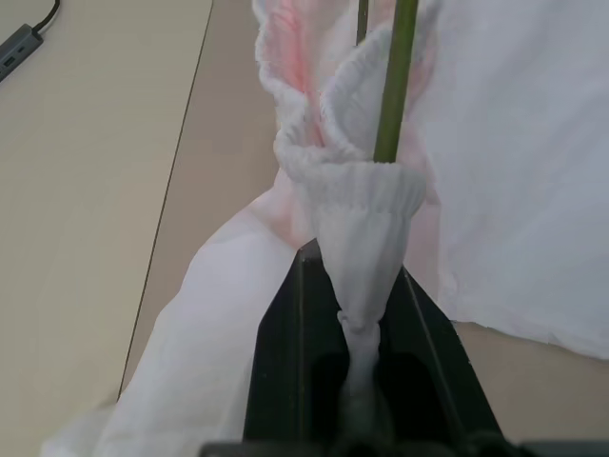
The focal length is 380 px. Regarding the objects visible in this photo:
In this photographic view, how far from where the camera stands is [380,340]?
0.063 metres

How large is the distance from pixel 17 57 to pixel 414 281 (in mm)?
493

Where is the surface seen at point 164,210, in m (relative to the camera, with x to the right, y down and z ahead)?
(-0.104, -0.014, 0.279)

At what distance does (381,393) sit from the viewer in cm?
6.3

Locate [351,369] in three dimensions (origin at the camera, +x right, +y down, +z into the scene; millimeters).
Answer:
(8, 23, 62)

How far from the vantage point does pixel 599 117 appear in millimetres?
217

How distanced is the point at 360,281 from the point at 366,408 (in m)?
0.022

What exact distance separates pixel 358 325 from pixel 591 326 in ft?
0.614

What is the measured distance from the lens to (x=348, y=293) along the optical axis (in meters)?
0.062

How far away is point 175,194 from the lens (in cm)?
28.1

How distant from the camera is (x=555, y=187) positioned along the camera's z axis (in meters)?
0.213

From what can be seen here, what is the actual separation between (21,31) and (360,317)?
51.4cm

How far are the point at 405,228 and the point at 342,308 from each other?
1.7cm

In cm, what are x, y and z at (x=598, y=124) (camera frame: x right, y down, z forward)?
(17.4, -6.2, 21.6)

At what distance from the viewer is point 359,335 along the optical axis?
0.062 m

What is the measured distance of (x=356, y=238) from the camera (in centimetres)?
6.0

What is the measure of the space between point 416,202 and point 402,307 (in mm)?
18

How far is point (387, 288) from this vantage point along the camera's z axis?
0.063 m
